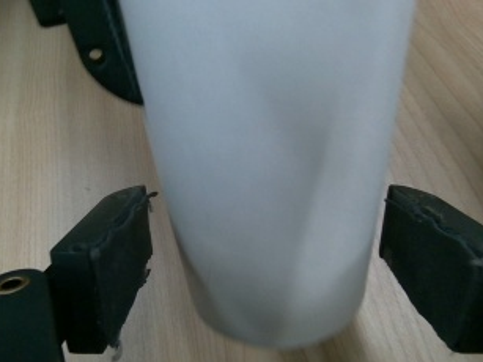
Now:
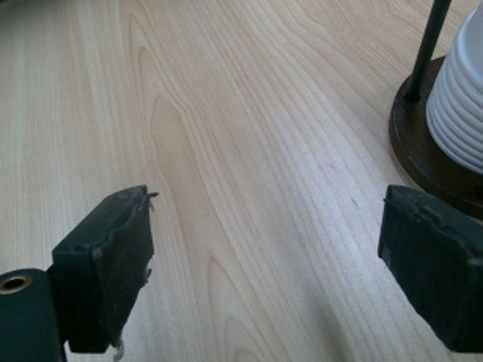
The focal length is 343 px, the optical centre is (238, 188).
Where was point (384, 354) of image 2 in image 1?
out of view
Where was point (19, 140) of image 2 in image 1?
[15, 102]
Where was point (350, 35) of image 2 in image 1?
[449, 18]
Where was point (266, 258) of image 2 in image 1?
hidden
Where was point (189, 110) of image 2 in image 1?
hidden
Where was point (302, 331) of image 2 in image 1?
out of view
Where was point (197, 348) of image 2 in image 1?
out of view
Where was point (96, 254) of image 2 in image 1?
on the gripper
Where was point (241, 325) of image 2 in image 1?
out of view
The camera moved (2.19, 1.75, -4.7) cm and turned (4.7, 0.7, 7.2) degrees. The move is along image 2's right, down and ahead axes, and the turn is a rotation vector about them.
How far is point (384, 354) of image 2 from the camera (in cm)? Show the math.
Same point in image 1: out of view, so can't triangulate
Depth ≈ 14.4 cm
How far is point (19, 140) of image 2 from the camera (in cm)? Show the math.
Same point in image 1: (15, 102)
Lens distortion: small
With the camera's turn undone = (15, 102) rotated by (-4.7, -0.7, -7.2) degrees = (5, 159)
Disparity in y = 159 - 140 = 19 px
Pixels from centre = 159 - 188 = -29 px
Depth = (focal length * move down - pixels from centre * move ahead) / disparity = (343 * 1.75 - (-29) * (-4.7)) / 19 = (600.25 - 136.3) / 19 = 463.95 / 19 = 24.4 cm
